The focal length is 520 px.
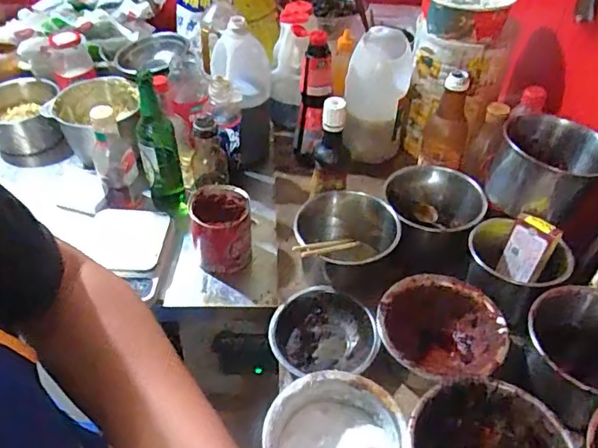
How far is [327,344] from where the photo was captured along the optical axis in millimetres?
765

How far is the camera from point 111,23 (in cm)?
110.6

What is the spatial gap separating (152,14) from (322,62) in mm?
600

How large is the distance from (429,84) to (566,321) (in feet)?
1.56

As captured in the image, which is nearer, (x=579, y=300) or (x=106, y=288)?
(x=106, y=288)

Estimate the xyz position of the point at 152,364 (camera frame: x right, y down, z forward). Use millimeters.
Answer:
(-113, 109, 394)

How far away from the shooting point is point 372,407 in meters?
0.65

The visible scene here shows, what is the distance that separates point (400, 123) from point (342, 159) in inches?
5.25

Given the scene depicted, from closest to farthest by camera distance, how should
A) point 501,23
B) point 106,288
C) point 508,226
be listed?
point 106,288
point 508,226
point 501,23

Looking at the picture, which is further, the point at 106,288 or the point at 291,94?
the point at 291,94

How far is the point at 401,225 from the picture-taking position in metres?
0.79

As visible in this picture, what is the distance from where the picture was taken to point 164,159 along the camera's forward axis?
0.95 m

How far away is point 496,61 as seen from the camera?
3.172 feet

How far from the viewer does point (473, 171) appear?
0.89m

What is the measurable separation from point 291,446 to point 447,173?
0.52 meters

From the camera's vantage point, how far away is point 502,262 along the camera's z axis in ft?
2.70

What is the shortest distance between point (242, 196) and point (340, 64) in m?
0.38

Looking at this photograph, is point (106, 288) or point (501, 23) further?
point (501, 23)

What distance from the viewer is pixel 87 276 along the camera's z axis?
1.375 feet

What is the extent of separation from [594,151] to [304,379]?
574 millimetres

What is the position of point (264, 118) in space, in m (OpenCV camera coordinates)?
(-0.079, -0.239, 1.167)

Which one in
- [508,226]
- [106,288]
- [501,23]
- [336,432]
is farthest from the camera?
[501,23]

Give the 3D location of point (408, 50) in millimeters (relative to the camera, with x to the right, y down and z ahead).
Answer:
(201, -318, 962)
